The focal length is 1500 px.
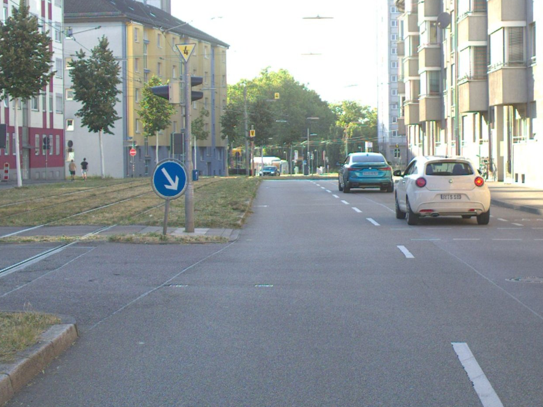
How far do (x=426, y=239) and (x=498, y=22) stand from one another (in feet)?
127

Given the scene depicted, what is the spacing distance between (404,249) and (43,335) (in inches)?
504

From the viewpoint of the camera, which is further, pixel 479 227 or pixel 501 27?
pixel 501 27

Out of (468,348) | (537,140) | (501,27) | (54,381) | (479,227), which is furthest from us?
(501,27)

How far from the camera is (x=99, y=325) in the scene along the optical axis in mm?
12852

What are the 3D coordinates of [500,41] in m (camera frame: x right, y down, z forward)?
(9.62, -6.75, 62.67)

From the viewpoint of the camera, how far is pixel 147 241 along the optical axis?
2386cm

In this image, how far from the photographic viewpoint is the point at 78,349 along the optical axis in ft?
36.9

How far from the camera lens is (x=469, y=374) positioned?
10247mm

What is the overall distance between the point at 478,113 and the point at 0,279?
186 ft

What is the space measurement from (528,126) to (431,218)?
27008 mm

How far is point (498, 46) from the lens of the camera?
206ft

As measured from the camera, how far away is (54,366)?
10.2m

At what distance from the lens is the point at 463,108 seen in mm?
77055

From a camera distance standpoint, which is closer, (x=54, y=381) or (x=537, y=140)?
(x=54, y=381)

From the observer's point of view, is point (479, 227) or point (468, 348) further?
point (479, 227)

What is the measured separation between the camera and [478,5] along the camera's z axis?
65.2 meters

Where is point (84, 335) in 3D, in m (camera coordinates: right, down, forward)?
(-1.44, 1.02, 11.65)

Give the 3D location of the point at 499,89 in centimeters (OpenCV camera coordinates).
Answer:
(958, -478, 6289)

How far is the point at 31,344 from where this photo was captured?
10.4 metres

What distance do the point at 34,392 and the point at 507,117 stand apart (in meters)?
54.2

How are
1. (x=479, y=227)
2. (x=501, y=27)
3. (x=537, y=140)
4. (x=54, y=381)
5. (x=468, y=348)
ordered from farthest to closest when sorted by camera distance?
(x=501, y=27), (x=537, y=140), (x=479, y=227), (x=468, y=348), (x=54, y=381)

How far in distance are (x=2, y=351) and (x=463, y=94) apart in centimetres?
6772
